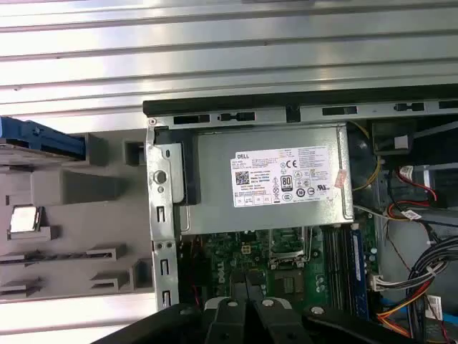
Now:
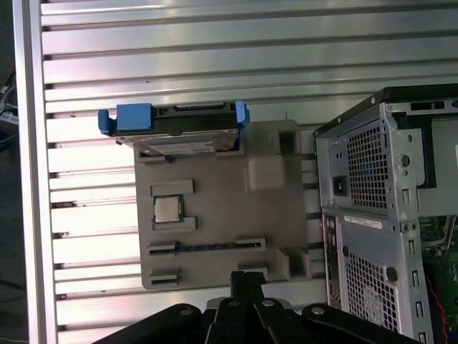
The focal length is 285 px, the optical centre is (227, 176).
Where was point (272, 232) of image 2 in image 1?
[132, 242]
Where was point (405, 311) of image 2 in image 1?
hidden
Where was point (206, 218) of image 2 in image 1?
[67, 228]
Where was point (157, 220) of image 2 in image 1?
[12, 229]
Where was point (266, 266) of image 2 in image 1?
[120, 276]
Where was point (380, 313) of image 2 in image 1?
hidden
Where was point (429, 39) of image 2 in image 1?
[301, 45]
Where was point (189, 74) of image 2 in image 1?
[56, 82]
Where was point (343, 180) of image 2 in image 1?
hidden
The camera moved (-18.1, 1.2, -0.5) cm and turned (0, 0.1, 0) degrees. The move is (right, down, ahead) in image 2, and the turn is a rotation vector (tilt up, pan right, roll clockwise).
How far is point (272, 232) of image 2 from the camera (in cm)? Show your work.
Same point in image 1: (132, 242)
Lens distortion: small
Without the rotation = (132, 242) rotated by (0, -0.1, 0) degrees = (131, 242)
Parallax in x = 131 - 272 = -141 px
Pixels from centre = 131 - 227 = -96 px
Depth = (focal length · move right - pixels from centre · move ahead) / parallax = (285 · (-18.1) - (-96) · (-0.5)) / (-141) = (-5158.5 - 48) / (-141) = -5206.5 / (-141) = 36.9 cm
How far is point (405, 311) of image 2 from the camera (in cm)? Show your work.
Same point in image 1: hidden, so can't triangulate
Depth by eye ≈ 20.7 cm
